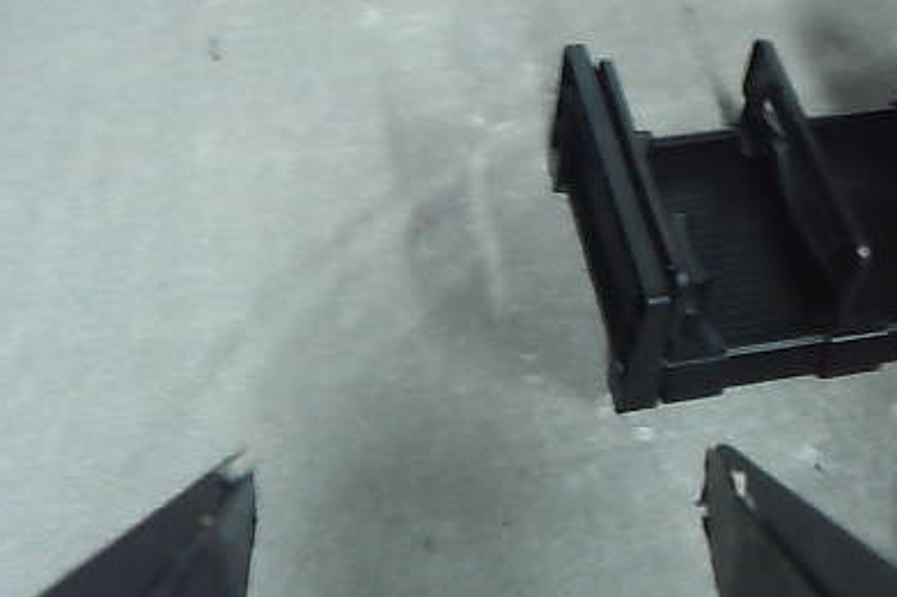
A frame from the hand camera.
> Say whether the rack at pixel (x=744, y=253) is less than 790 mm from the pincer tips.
yes
